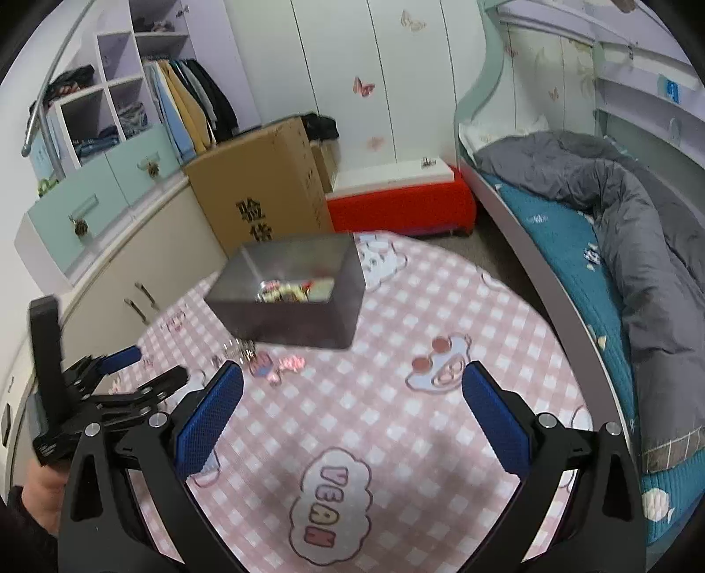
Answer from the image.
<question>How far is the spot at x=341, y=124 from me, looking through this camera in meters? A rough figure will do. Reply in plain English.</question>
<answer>The spot at x=341, y=124 sits 1.35 m from the camera.</answer>
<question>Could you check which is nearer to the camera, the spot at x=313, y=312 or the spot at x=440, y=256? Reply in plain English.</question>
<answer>Checking the spot at x=313, y=312 against the spot at x=440, y=256, the one with less depth is the spot at x=313, y=312.</answer>
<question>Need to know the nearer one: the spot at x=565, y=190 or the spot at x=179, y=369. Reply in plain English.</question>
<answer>Of the spot at x=565, y=190 and the spot at x=179, y=369, the camera is closer to the spot at x=179, y=369.</answer>
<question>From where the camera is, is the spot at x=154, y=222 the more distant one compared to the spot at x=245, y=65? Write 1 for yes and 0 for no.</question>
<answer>0</answer>
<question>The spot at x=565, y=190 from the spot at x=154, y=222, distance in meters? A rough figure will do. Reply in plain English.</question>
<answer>The spot at x=565, y=190 and the spot at x=154, y=222 are 1.50 m apart.</answer>
